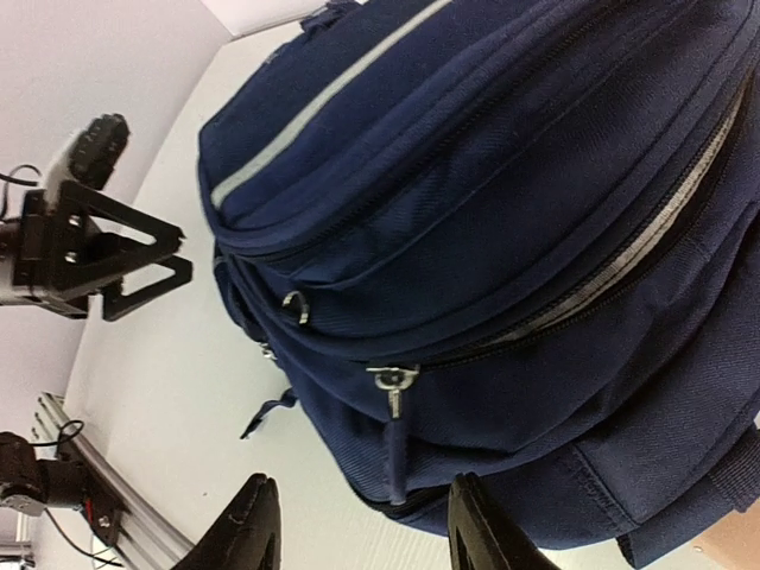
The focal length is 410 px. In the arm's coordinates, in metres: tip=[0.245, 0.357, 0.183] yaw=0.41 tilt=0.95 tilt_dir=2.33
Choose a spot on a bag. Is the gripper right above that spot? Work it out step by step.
Bag: at (481, 207)
Spot straight below the gripper: (417, 482)
Offset right in the image ≈ 0.033 m
Offset up in the image ≈ 0.070 m
Image right, in the arm's axes = (cos(yaw), sin(yaw)) = (cos(0.41), sin(0.41)) = (0.917, 0.399)
Image up, in the arm's axes = (-sin(yaw), cos(yaw)) = (-0.399, 0.917)
Move = offset right × image right + offset up × image up = 0.033 × (0.917, 0.399) + 0.070 × (-0.399, 0.917) = (0.002, 0.077) m
New position = tip + move = (0.245, 0.357) + (0.002, 0.077) = (0.247, 0.434) m
Distance to move = √(0.002² + 0.077²) = 0.077 m
Lined up (within 0.02 m)? 0.077 ≥ 0.02, so no
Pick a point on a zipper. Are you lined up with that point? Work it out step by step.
Zipper: at (352, 219)
Spot straight below the gripper: (417, 482)
Offset right in the image ≈ 0.001 m
Offset up in the image ≈ 0.066 m
Image right, in the arm's axes = (cos(yaw), sin(yaw)) = (cos(0.41), sin(0.41)) = (0.917, 0.399)
Image up, in the arm's axes = (-sin(yaw), cos(yaw)) = (-0.399, 0.917)
Move = offset right × image right + offset up × image up = 0.001 × (0.917, 0.399) + 0.066 × (-0.399, 0.917) = (-0.025, 0.061) m
New position = tip + move = (0.245, 0.357) + (-0.025, 0.061) = (0.220, 0.418) m
Distance to move = √((-0.025)² + 0.061²) = 0.066 m
Lined up (within 0.02 m)? 0.066 ≥ 0.02, so no
